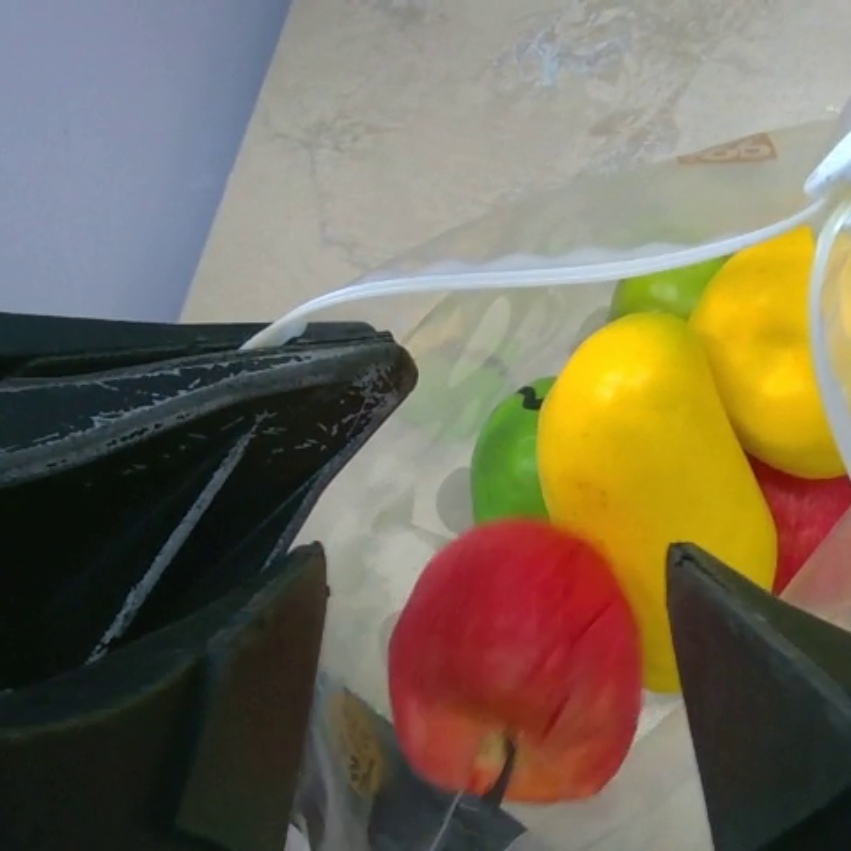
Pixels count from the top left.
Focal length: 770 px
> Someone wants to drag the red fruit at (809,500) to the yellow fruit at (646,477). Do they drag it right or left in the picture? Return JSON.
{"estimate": "left"}
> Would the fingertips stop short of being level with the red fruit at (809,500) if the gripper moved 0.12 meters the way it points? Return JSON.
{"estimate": false}
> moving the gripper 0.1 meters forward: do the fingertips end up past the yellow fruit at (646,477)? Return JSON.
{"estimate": true}
